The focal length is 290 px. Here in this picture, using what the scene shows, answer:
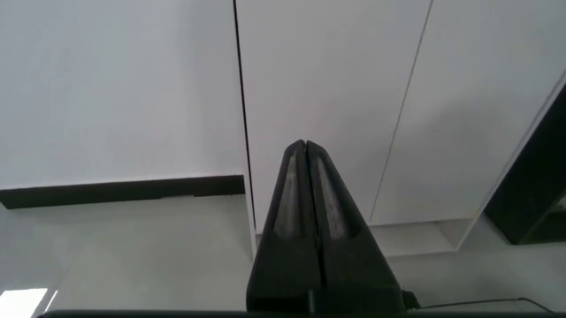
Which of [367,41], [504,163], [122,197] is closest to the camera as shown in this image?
[367,41]

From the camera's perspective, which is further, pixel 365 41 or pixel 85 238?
pixel 85 238

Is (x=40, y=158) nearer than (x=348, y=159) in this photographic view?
No

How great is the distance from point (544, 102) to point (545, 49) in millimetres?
85

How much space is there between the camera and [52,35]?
0.482 meters

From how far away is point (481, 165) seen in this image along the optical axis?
0.507 metres

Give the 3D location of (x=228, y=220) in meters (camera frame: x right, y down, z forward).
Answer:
(-0.124, 0.132, 0.662)

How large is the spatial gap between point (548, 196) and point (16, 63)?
105.1 centimetres

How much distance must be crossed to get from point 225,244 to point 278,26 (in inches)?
18.22

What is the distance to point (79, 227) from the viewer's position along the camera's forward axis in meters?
0.648

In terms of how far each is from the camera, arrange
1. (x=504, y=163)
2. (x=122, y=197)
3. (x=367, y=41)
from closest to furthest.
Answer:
(x=367, y=41)
(x=504, y=163)
(x=122, y=197)

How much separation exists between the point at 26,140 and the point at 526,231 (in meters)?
1.104

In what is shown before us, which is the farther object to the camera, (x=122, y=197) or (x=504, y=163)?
(x=122, y=197)

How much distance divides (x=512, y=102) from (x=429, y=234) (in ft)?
1.101

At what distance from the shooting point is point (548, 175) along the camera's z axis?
58.5 cm

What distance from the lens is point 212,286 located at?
1.816ft

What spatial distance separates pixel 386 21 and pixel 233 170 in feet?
1.584

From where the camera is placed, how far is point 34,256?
1.953 feet

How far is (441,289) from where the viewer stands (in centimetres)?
57.4

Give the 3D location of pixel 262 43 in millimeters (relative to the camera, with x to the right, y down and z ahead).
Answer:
(-22, -130, 315)

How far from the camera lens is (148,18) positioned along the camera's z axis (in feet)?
1.578

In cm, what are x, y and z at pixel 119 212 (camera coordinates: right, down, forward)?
(-38.2, 11.7, 67.5)

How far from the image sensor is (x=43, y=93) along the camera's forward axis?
1.769 ft
